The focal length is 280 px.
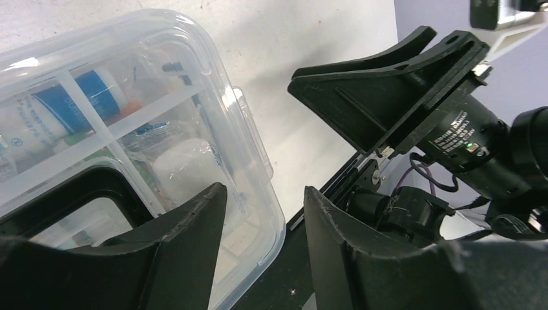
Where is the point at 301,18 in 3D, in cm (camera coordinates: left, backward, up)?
(-3.7, -35.3, 17.8)

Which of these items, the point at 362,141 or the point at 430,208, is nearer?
the point at 362,141

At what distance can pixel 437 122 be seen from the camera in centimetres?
19.5

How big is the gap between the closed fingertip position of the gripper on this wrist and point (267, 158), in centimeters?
20.3

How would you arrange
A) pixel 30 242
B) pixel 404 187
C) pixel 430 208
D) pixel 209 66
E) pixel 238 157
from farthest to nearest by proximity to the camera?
pixel 404 187
pixel 430 208
pixel 238 157
pixel 209 66
pixel 30 242

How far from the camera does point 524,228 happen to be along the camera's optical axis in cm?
22.9

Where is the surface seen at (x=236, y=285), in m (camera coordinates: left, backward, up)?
(0.024, -0.185, -0.084)

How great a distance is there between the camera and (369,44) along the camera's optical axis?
47.0 centimetres

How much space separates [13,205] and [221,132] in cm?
9.1

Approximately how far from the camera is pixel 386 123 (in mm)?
209

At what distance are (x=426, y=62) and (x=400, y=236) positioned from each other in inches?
11.38

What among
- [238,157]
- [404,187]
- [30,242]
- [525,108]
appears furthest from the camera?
[525,108]

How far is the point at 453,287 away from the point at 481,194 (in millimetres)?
271

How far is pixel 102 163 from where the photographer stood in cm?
11.4

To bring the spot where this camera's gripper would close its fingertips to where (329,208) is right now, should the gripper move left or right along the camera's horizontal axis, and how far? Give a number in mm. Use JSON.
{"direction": "right", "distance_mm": 27}

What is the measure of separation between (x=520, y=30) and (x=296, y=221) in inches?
12.52

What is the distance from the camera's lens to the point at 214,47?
278mm

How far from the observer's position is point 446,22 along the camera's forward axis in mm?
504

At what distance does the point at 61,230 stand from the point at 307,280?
40.9 cm

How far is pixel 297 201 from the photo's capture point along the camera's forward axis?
41.0cm

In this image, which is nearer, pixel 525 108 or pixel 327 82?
pixel 327 82

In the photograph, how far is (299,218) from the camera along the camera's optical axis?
417 millimetres

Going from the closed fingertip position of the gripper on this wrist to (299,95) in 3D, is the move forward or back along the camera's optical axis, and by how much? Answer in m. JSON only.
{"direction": "forward", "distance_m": 0.063}

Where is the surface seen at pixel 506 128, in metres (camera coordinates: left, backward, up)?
(-0.185, -0.217, 0.023)

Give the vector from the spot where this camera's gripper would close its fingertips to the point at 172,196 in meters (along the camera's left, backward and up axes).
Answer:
(0.045, 0.009, -0.002)

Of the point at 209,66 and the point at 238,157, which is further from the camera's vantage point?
the point at 238,157

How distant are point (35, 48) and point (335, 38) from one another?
1.141ft
